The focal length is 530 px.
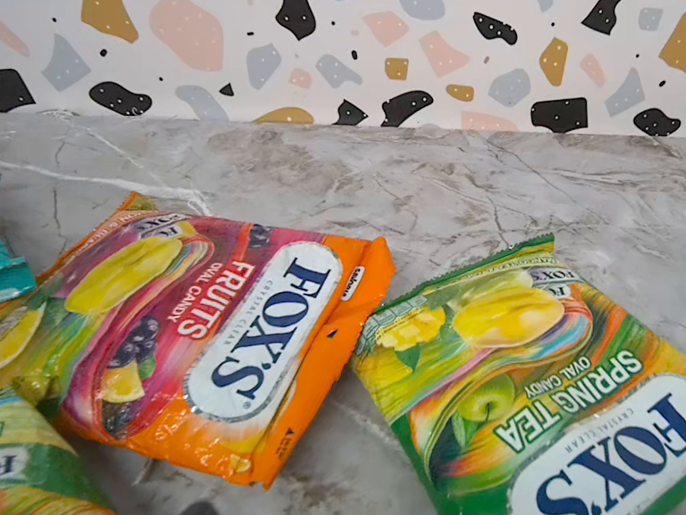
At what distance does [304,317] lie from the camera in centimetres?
26.1

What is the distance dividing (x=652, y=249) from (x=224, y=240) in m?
0.260

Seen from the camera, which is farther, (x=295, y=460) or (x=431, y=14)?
(x=431, y=14)

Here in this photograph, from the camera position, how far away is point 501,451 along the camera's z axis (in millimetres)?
188

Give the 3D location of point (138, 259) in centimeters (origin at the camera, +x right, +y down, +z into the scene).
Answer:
(-9.2, 0.0, 28.8)

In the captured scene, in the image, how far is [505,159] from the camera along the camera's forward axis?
1.379ft

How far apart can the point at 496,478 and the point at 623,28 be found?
407 millimetres

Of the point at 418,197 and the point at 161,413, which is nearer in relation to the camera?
the point at 161,413

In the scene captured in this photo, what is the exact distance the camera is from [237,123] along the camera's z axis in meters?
0.486

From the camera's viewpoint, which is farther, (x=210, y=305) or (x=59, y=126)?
(x=59, y=126)

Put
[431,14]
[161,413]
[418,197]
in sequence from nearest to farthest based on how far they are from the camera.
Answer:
[161,413] → [418,197] → [431,14]

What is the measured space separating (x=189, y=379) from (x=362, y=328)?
7.0 cm

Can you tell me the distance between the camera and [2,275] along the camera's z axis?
0.290 meters

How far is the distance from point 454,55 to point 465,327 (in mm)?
311

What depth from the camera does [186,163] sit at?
436 millimetres

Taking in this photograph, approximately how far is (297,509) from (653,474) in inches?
5.29

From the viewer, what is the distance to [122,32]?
503 millimetres

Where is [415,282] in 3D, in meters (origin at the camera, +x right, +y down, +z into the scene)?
(0.044, 0.013, 0.314)

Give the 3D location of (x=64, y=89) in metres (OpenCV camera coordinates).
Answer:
(-0.232, -0.140, 0.540)

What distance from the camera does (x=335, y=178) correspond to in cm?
40.9

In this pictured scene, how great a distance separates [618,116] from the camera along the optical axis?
46.6 centimetres

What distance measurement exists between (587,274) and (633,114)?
0.825ft

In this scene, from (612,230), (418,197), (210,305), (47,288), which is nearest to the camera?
(210,305)
